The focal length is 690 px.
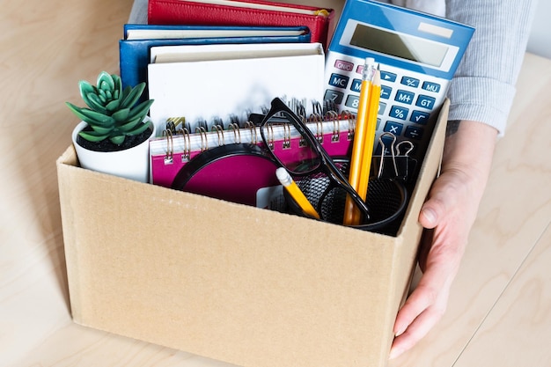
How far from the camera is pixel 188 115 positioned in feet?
2.23

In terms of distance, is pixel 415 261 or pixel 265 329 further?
pixel 415 261

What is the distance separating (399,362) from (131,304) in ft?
0.86

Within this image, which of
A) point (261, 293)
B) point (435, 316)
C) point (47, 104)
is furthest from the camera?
point (47, 104)

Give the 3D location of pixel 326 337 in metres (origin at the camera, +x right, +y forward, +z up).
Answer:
(0.04, 0.60, -0.13)

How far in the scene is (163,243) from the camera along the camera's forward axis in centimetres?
59

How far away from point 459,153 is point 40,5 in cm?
68

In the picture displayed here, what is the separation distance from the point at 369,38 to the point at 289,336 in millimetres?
316

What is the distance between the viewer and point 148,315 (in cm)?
64

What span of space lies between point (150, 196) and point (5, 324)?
212 millimetres

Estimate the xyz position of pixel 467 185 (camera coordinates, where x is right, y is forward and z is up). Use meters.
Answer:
(0.21, 0.77, 0.00)

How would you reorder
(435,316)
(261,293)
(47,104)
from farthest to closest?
1. (47,104)
2. (435,316)
3. (261,293)

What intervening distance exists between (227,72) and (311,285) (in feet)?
0.75

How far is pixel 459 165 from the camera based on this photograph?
2.62 feet

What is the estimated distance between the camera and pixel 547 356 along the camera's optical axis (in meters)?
0.68

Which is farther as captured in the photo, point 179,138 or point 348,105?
point 348,105

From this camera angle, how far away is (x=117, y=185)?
1.86 feet

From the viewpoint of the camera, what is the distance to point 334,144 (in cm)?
69

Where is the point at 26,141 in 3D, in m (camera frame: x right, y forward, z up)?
(-0.30, 0.84, 0.05)

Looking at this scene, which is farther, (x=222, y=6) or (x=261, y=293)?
(x=222, y=6)

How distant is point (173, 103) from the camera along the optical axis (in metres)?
0.67

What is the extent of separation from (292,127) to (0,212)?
0.34 m

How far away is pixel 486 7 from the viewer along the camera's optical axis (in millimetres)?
928
